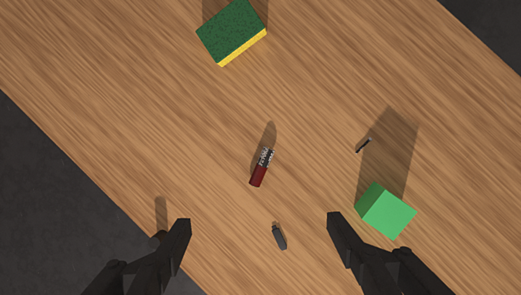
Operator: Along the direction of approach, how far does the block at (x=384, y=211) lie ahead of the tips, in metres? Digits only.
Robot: 0.204
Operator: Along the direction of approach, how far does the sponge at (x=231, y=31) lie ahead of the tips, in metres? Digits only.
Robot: 0.305
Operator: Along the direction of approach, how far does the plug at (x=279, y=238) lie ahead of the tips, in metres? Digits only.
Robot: 0.267
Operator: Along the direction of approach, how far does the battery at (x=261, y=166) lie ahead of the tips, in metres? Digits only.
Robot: 0.276
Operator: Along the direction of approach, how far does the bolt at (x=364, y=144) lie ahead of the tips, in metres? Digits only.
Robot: 0.271
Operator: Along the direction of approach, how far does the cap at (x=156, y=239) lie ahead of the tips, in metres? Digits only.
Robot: 0.275
